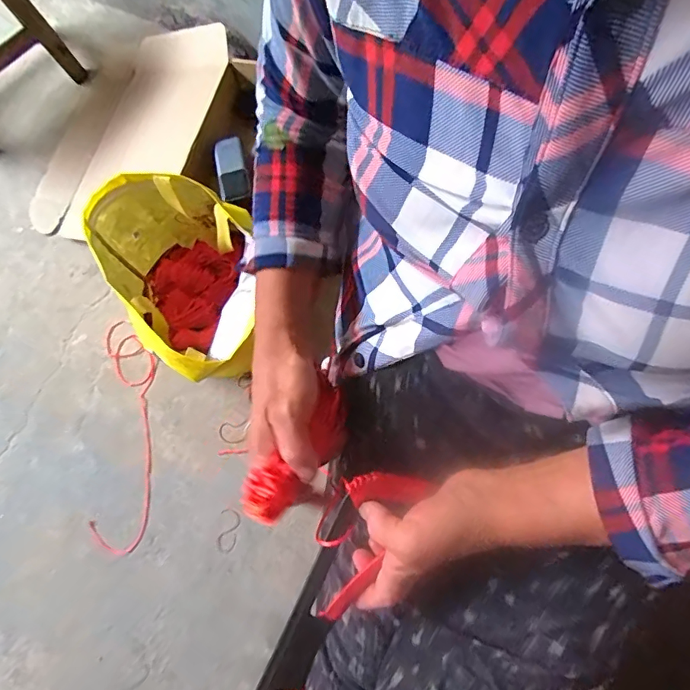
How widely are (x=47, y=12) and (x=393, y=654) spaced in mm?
1372

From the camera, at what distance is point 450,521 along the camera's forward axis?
328 mm

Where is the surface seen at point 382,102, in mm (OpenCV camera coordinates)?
(22, -139, 274)

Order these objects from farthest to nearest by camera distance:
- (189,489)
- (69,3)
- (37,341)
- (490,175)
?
(69,3)
(37,341)
(189,489)
(490,175)

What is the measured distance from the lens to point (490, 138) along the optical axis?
9.45 inches

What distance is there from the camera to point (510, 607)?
14.62 inches

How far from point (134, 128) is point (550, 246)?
3.019ft

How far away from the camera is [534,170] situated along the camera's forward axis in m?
0.223

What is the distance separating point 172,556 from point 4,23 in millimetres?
1182

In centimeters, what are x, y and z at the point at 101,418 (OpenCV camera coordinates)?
(-41.1, 12.4, 81.3)

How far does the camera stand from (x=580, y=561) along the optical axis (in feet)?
1.134

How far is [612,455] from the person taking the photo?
29.6 cm

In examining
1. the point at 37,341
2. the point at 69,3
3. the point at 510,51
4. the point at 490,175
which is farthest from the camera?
the point at 69,3

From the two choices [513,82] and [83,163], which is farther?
[83,163]

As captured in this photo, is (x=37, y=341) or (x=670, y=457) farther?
(x=37, y=341)

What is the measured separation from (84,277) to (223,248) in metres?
0.341

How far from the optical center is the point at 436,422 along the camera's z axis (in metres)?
0.385

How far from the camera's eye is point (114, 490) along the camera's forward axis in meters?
0.774

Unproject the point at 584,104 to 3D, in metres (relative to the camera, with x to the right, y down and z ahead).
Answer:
(0.096, -0.097, 0.191)

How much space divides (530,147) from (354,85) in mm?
121

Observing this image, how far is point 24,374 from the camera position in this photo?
2.738ft

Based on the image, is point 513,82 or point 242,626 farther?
point 242,626

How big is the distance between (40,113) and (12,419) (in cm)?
63.2
